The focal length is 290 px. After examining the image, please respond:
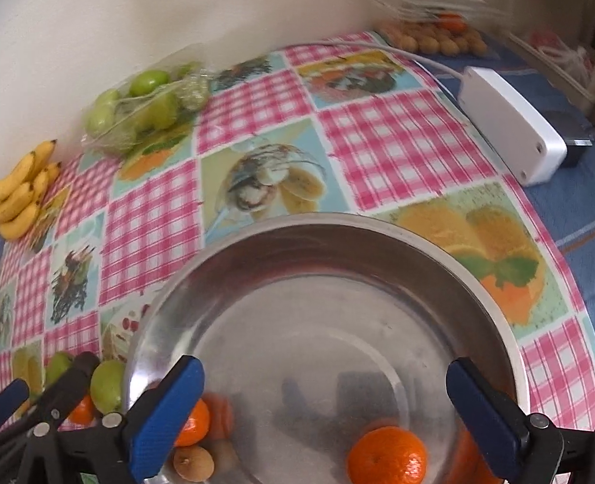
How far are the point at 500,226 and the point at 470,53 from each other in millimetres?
283

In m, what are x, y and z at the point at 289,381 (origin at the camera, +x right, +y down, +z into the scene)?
(-0.006, 0.083, 0.162)

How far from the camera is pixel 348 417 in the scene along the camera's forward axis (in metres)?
0.143

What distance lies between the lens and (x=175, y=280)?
0.176 metres

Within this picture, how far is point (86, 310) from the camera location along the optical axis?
232 millimetres

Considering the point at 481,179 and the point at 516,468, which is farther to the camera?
the point at 481,179

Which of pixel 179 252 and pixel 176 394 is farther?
pixel 179 252

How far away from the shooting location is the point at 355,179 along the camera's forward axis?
8.71 inches

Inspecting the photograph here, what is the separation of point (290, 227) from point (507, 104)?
0.200 m

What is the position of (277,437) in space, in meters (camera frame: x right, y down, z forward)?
(-0.015, 0.116, 0.147)

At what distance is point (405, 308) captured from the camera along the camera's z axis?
0.162 metres

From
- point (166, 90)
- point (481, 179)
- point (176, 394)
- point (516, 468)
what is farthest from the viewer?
point (166, 90)

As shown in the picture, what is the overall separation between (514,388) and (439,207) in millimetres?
133

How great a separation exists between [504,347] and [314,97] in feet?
0.910

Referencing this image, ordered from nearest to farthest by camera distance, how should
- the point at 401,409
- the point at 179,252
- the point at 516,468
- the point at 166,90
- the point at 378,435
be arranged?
the point at 516,468
the point at 378,435
the point at 401,409
the point at 179,252
the point at 166,90

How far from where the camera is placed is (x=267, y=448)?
0.145 metres

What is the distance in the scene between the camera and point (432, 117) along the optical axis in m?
0.237

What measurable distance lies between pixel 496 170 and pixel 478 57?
0.226m

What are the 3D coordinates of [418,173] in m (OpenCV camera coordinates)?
(0.093, -0.055, 0.211)

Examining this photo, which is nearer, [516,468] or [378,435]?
[516,468]

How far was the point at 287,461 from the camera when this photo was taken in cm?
13.8

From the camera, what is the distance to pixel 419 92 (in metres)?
0.256

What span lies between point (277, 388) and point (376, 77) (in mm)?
310
